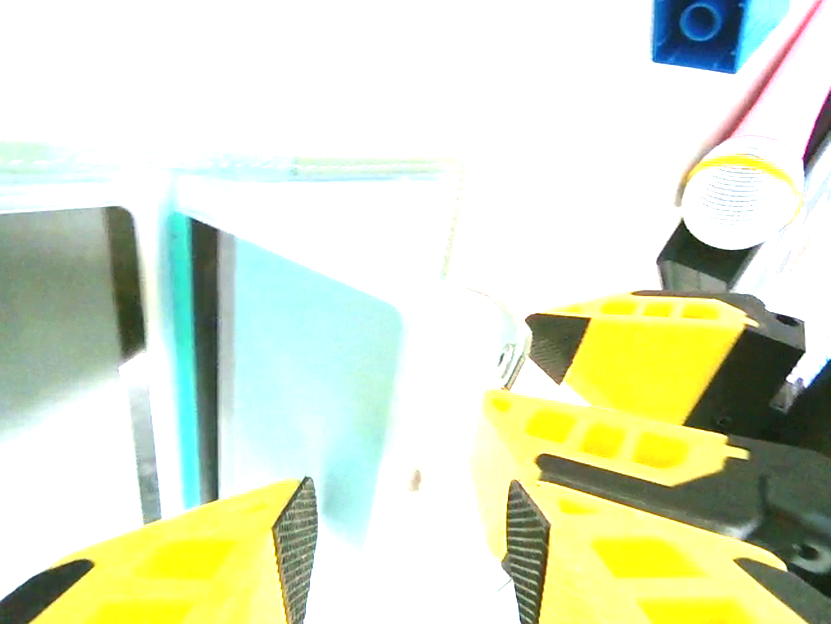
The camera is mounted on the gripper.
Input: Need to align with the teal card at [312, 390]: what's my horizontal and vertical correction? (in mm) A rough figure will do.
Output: 18mm left, then 19mm up
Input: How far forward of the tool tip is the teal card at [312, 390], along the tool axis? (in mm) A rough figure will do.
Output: 10mm
